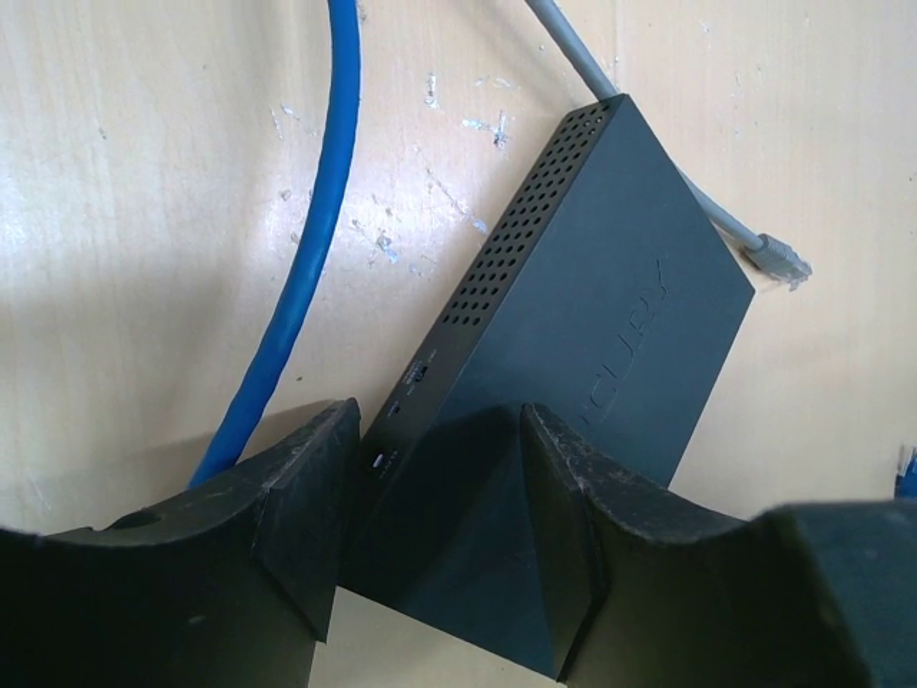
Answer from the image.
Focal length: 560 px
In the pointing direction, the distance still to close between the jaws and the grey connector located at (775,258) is 108mm.
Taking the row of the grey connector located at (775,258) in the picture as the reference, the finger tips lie below it.
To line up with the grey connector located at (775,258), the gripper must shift right.
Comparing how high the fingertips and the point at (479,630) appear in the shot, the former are higher.
